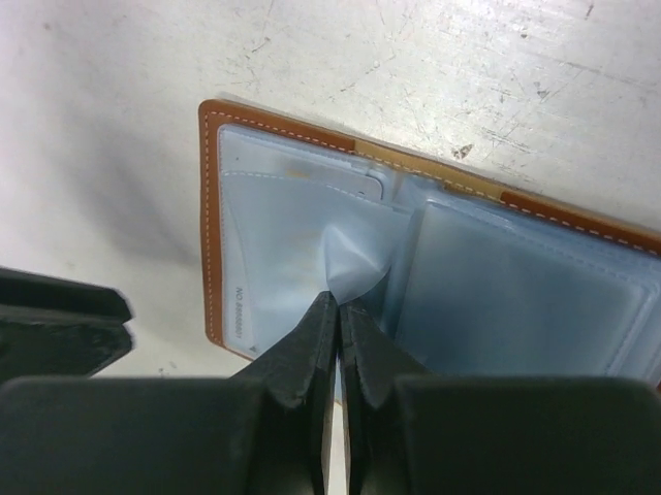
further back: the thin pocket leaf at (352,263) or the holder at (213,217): The holder.
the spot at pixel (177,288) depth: 21 cm.
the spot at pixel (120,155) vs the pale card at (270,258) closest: The pale card at (270,258).
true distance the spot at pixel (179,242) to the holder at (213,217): 3 cm.
